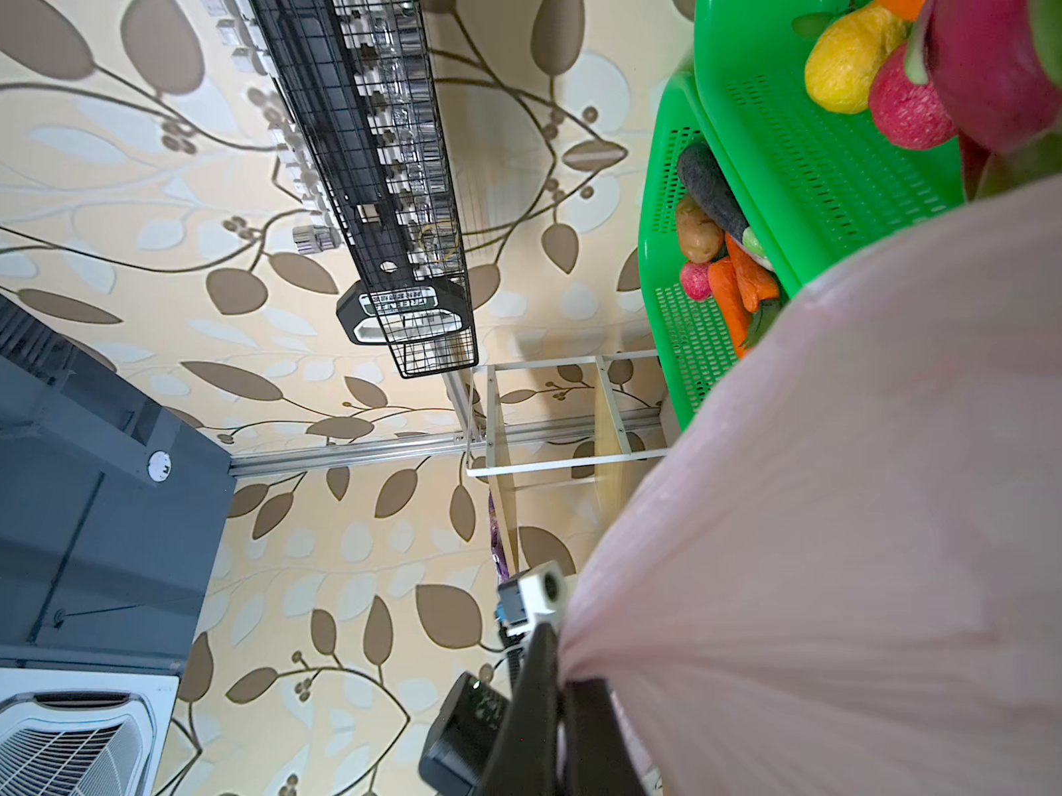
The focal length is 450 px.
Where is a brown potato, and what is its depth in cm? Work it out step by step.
Location: (698, 230)
Edges: (675, 212), (715, 255)
Size in the image = √((715 - 675)² + (255 - 212)²) = 59 px
Actual size ≈ 6.6 cm
Depth = focal length × actual size / size in the image = 450 × 6.6 / 59 = 50.3 cm
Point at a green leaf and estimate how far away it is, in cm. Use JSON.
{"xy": [1057, 59], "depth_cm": 12.7}
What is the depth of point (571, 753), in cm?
6.0
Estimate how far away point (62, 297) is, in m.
0.579
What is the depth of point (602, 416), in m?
0.680
